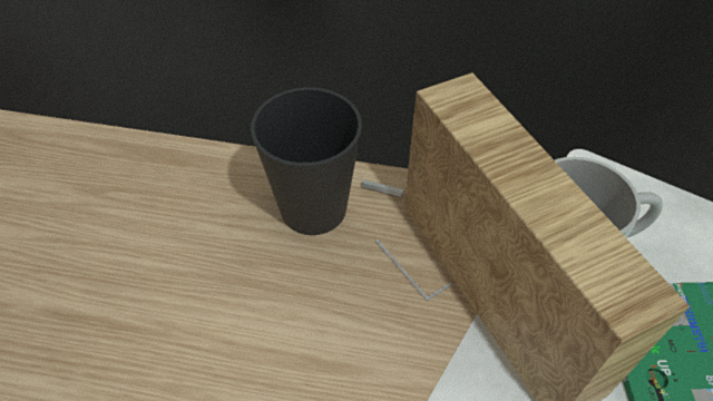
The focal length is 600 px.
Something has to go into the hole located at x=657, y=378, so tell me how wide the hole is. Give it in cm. 1.6
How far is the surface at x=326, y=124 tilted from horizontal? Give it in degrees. 83
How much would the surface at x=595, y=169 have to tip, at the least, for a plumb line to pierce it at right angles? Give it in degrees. 89
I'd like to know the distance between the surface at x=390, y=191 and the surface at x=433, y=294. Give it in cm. 11.4
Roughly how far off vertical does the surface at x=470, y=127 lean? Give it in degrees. 90
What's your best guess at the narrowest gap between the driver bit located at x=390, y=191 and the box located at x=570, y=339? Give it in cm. 1.0
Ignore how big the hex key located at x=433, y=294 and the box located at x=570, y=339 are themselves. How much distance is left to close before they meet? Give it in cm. 0.5
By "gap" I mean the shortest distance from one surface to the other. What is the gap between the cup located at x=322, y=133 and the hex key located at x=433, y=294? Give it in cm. 3.7
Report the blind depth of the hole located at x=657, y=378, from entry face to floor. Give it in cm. 0.5
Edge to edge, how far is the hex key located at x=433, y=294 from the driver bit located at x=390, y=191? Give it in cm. 5.2
